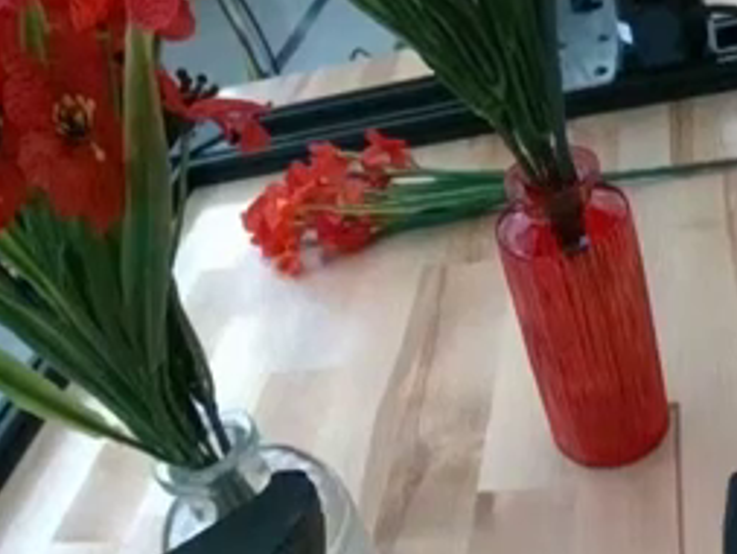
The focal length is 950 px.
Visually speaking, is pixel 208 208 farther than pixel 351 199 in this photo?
Yes

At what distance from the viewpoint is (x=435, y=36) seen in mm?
296

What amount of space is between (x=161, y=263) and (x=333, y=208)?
356 mm

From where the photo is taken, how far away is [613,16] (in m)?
0.671

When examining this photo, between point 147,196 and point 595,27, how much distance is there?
1.732ft

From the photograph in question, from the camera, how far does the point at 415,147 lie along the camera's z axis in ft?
2.241

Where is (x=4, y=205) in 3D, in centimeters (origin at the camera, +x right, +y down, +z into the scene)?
(-6.9, -1.3, 18.8)

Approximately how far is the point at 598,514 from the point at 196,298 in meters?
0.326

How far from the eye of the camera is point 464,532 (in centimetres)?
38.7

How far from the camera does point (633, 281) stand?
1.160 feet

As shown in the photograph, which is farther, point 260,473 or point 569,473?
point 569,473

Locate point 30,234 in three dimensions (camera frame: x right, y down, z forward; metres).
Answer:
(-0.070, -0.008, 0.204)

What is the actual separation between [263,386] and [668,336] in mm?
215

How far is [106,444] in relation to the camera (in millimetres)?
520

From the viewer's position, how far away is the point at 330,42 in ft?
11.459

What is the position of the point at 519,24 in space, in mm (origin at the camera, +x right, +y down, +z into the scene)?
(47, -77, 294)

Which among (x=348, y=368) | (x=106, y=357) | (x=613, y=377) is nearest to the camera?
(x=106, y=357)

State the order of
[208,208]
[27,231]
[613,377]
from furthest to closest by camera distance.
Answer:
[208,208], [613,377], [27,231]

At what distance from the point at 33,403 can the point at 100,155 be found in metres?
0.074

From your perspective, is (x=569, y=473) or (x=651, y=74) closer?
(x=569, y=473)

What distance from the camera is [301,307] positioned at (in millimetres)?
564

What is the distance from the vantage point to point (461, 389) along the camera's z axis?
459mm

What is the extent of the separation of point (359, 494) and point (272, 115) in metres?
0.412
